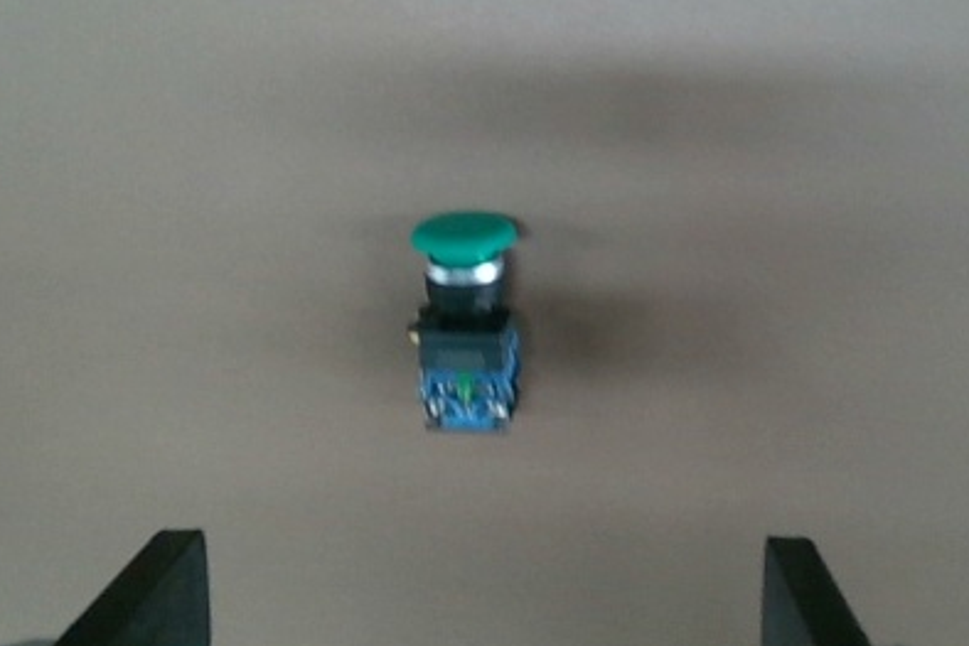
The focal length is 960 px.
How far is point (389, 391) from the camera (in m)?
0.387
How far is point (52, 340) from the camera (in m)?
0.395
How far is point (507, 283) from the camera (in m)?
0.372
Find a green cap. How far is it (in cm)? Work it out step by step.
Position in the image: (461, 237)
Edges: (411, 239), (515, 239)
Size in the image = 515 - 411 = 104 px
Real size ≈ 3.7 cm
Depth = focal length · real size / size in the image = 960 · 3.7 / 104 = 34.2 cm
